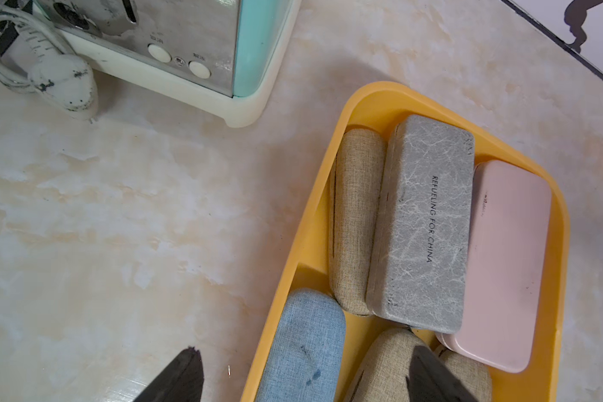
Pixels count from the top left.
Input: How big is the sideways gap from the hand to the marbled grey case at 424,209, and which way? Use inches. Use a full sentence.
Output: The left/right gap between the gripper fingers and the marbled grey case at 424,209 measures 3.9 in right.
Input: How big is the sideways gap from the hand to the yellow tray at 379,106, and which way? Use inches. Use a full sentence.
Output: The left/right gap between the gripper fingers and the yellow tray at 379,106 measures 2.7 in right.
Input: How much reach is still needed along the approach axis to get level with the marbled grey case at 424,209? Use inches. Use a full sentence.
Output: In the pointing direction, the distance still to close between the jaws and the marbled grey case at 424,209 is 5.4 in.
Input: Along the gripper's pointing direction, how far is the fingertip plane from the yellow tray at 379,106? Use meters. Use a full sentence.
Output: The axial distance from the jaws to the yellow tray at 379,106 is 0.198 m.
